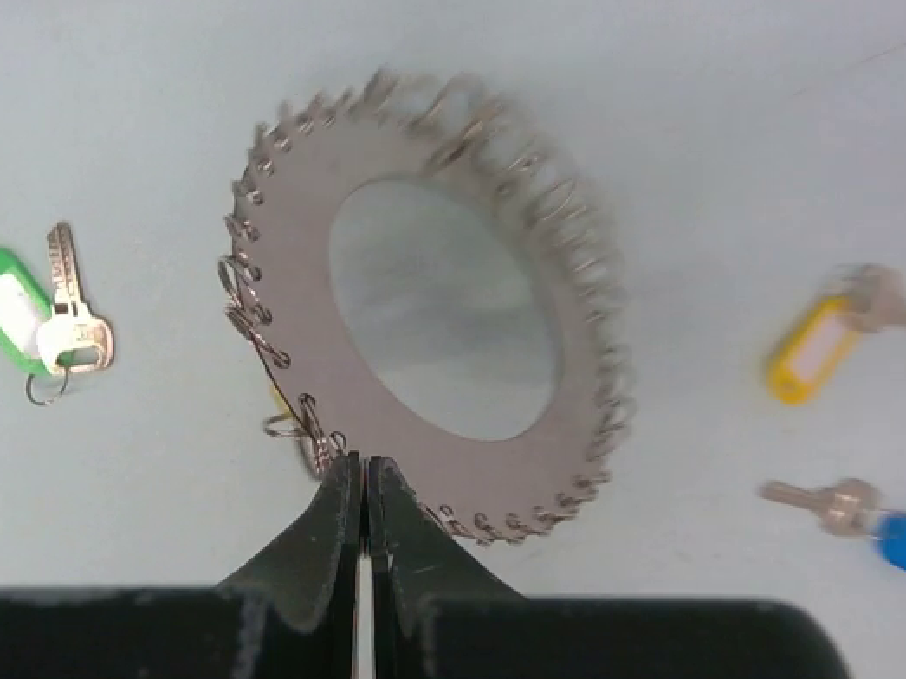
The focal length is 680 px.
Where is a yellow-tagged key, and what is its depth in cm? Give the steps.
Position in the image: (808, 355)
Endpoints: (775, 396), (848, 308)
Apparent size = sqrt((848 - 775)**2 + (396 - 308)**2) = 114 px
Physical size ~ 4.5 cm
Depth = focal length * physical size / apparent size = 680 * 4.5 / 114 = 26.8 cm
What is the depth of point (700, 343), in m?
0.268
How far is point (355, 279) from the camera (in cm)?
24.8
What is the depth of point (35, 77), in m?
0.224
